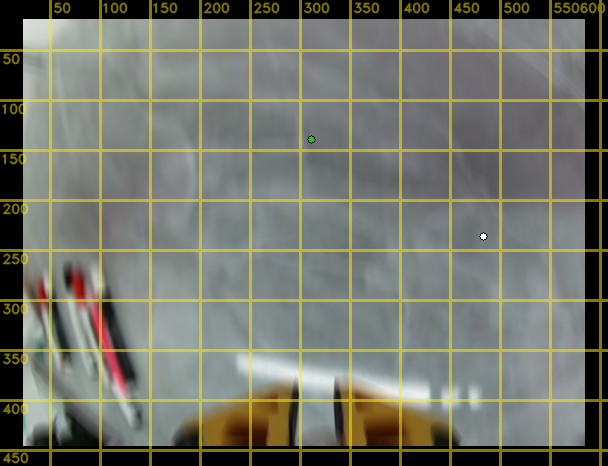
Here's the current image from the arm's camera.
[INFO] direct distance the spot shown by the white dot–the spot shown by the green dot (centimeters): 12.7
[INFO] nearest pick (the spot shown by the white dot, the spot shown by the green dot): spot shown by the white dot
